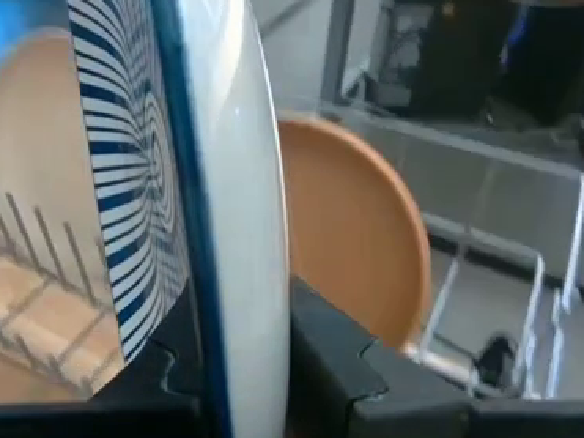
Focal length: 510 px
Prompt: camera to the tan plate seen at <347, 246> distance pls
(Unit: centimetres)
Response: It's 32.1cm away.

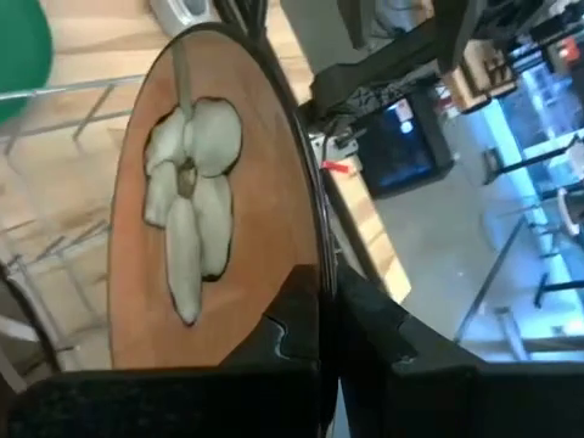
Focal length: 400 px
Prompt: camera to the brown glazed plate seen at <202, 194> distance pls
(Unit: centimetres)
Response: It's 15.5cm away.

